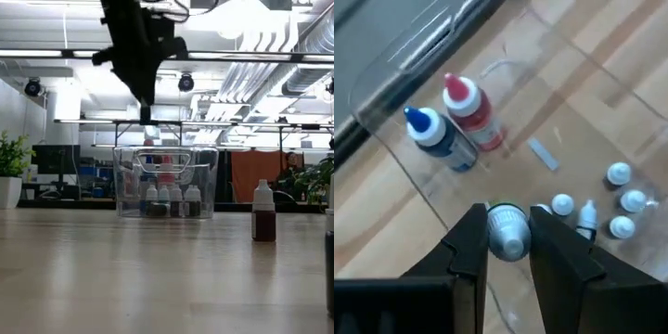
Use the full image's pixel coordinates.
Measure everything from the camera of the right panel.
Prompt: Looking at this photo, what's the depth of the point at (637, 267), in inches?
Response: approx. 10.6 inches

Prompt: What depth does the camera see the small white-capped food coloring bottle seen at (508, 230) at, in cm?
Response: approx. 9.1 centimetres

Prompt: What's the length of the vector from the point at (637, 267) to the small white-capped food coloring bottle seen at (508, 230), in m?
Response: approx. 0.226 metres

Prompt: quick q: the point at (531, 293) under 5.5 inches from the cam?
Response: nope

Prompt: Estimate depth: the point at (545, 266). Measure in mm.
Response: approx. 82 millimetres

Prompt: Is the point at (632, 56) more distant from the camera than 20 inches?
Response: nope

